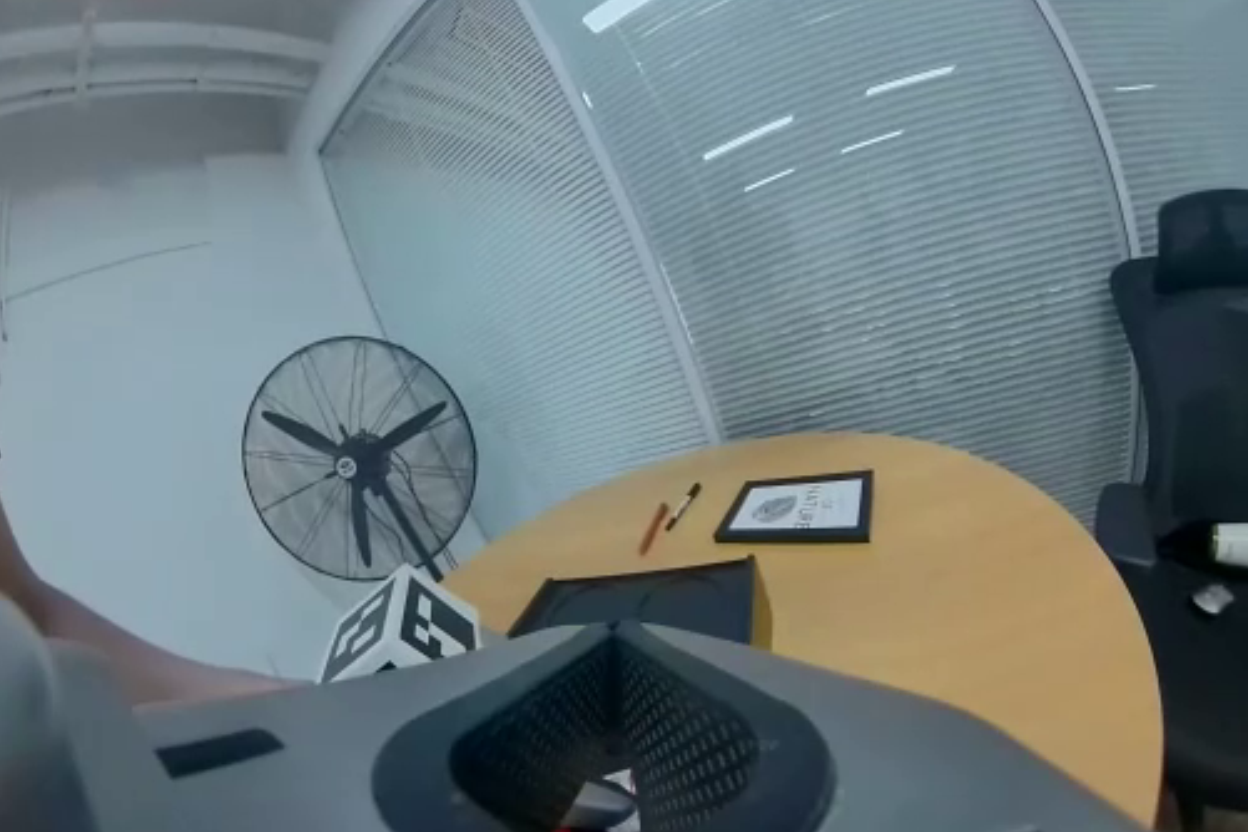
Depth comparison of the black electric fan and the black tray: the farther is the black electric fan.
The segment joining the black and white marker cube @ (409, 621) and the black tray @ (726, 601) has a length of 9.8 inches.
